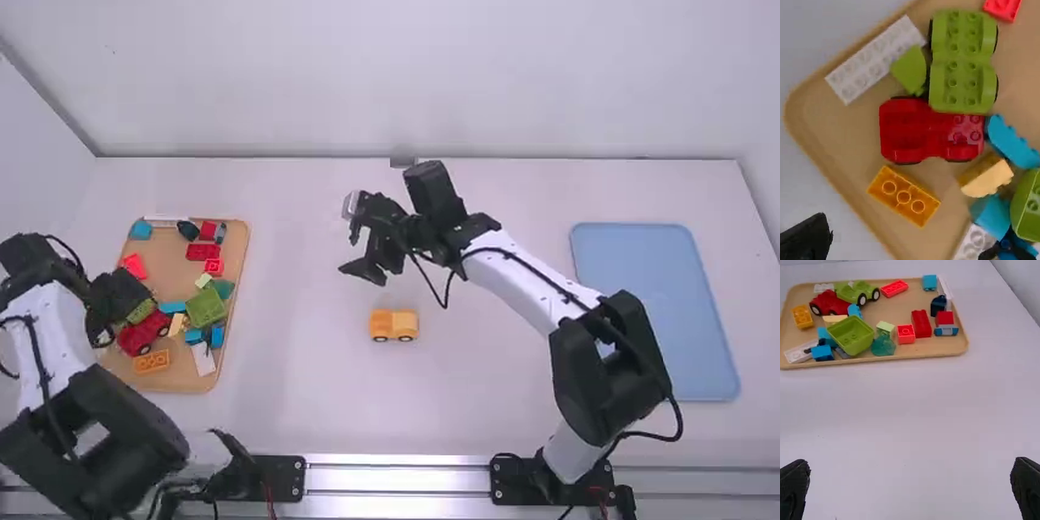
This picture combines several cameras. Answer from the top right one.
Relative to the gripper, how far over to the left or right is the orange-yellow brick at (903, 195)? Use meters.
left: 0.038 m

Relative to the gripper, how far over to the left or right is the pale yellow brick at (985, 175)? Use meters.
right: 0.037 m

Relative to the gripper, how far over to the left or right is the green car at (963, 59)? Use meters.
right: 0.016 m

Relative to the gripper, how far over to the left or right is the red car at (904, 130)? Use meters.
left: 0.035 m

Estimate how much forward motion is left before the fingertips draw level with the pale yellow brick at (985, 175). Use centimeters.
10.8 cm

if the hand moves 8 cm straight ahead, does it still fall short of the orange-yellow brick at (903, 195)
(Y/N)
Y

